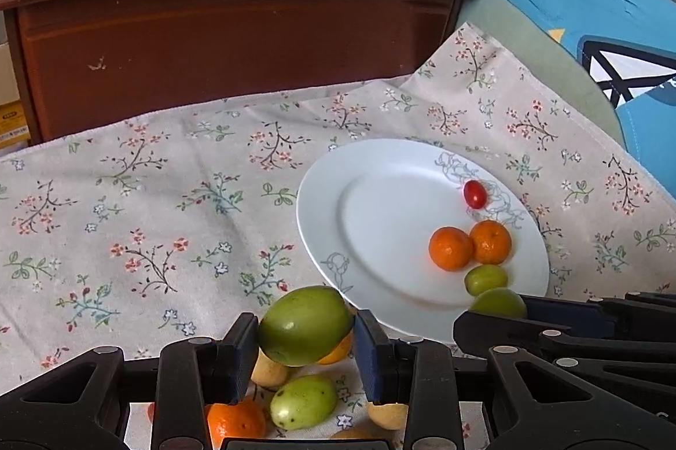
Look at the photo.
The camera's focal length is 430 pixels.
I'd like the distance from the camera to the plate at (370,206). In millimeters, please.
~336 millimeters
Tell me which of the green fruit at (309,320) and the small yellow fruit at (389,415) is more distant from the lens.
The small yellow fruit
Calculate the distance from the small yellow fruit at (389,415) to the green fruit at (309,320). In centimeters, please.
~10.1 centimeters
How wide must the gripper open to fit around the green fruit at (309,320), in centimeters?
~3.3 centimeters
